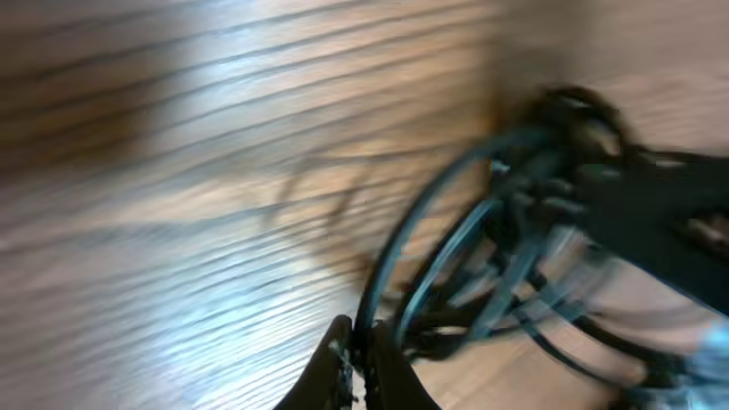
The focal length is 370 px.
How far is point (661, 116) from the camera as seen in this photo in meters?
0.22

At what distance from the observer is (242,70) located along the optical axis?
103 millimetres

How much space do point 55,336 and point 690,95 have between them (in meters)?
0.33

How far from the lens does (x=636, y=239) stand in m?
0.10

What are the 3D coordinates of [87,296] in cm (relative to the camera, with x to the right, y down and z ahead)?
(-8.0, 2.6, 10.6)

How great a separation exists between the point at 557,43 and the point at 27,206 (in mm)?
192

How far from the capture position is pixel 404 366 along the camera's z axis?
0.220 feet

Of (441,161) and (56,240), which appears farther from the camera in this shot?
(441,161)

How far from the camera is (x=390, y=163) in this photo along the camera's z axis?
0.14m

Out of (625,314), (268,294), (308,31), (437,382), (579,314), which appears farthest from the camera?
(625,314)

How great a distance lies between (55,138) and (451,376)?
8.29 inches

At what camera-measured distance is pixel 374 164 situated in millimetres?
135

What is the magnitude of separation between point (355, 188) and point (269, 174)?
3.2 cm

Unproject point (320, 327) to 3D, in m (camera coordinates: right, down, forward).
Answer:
(-0.019, 0.050, 0.152)

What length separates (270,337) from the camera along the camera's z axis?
142 mm

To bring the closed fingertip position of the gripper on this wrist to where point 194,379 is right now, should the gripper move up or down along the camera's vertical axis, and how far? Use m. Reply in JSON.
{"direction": "down", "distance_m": 0.029}

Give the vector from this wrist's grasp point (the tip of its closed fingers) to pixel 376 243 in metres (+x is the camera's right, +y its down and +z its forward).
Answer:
(0.005, -0.019, 0.055)

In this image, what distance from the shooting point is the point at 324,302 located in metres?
0.15

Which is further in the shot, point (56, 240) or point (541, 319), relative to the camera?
point (541, 319)

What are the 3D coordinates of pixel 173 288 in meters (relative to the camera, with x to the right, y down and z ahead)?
(-0.061, 0.026, 0.117)

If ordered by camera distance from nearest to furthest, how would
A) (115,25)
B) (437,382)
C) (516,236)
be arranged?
(115,25), (516,236), (437,382)

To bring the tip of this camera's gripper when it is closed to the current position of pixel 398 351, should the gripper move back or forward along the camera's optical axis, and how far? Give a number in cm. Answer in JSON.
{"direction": "back", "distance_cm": 2.2}

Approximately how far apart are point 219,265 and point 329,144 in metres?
0.05

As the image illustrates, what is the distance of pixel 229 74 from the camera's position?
0.334ft

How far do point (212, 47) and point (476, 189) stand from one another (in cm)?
12.0

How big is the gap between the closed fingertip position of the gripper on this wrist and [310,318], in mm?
58

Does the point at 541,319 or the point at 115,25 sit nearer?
the point at 115,25
